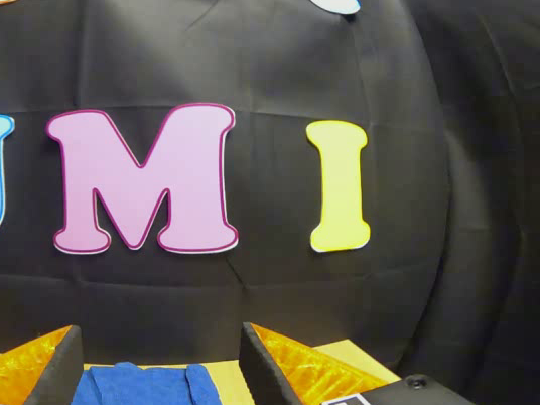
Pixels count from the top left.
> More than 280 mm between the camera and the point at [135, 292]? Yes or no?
Yes
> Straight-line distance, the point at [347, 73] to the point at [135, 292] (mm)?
752 mm
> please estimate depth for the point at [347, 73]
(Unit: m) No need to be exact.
0.74 m
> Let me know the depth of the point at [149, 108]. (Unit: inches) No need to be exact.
22 in
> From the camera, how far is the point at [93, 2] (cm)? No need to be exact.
51 cm
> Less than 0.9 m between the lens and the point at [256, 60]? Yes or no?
Yes
